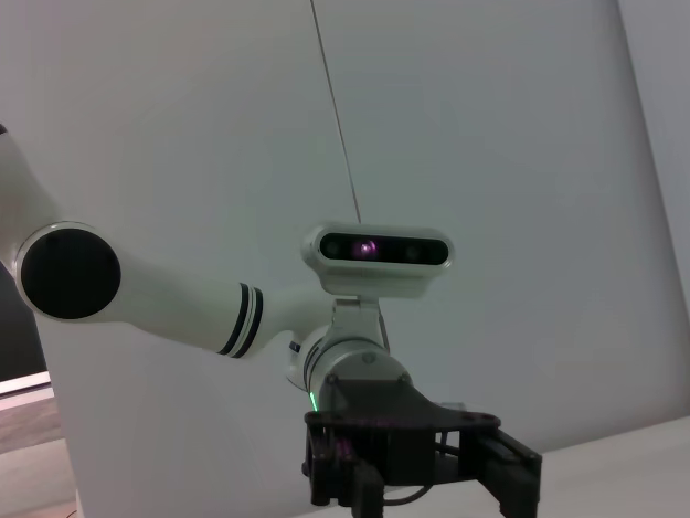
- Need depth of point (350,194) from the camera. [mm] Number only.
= 789
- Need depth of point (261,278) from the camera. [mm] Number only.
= 783
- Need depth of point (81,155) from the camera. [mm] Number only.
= 763
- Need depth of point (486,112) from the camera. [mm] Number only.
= 804
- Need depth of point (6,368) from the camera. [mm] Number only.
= 1775
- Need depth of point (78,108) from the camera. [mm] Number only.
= 760
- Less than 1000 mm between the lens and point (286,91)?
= yes
